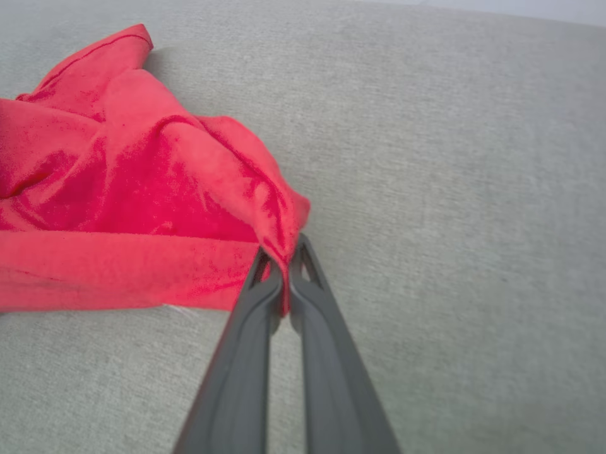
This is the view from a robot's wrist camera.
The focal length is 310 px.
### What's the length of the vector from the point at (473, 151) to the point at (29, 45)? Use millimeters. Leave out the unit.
439

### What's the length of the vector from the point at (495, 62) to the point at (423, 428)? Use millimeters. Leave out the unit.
260

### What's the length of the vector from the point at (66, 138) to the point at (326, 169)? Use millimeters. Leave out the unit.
178

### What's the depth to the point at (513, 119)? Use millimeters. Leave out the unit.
213

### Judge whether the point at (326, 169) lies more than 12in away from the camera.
No.

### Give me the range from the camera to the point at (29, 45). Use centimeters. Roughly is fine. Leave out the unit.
30

